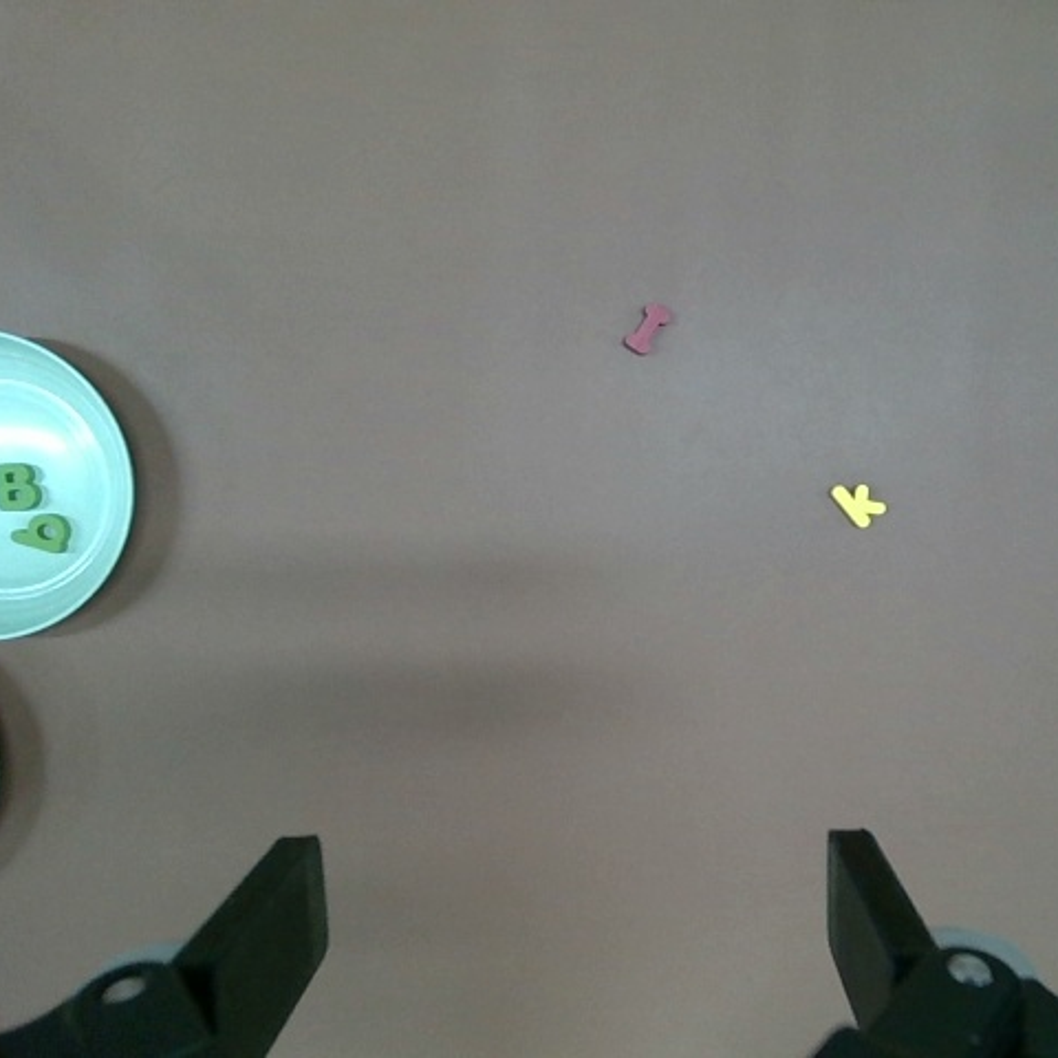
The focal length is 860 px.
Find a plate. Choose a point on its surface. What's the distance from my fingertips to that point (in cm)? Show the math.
Where the fingertips would meet: at (578, 843), depth ≈ 16.4 cm
Plate: at (29, 483), depth ≈ 55.3 cm
Ahead = object depth − fingertip depth = 55.3 − 16.4 = 38.9 cm
Right of the fingertips ≈ -38.5 cm
Down from the fingertips ≈ -9.2 cm
Straight-line distance = √(ahead² + right² + down²) = √(38.9² + (-38.5)² + (-9.2)²) = 55.5 cm
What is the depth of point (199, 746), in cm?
57.6
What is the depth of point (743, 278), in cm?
56.0
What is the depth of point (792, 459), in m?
0.569
